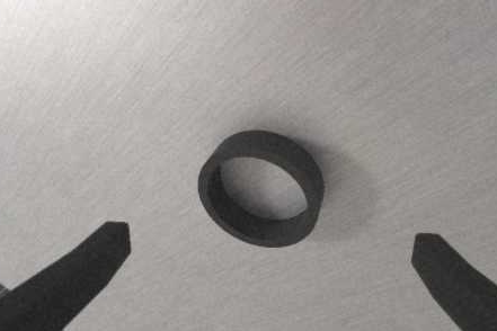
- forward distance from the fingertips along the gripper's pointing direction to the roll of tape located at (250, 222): 15.0 cm
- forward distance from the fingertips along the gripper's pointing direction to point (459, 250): 11.8 cm
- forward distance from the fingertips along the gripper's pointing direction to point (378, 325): 16.0 cm
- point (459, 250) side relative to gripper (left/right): right
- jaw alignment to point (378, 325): right 9.6 cm, then down 17.7 cm
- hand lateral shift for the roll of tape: left 1.9 cm
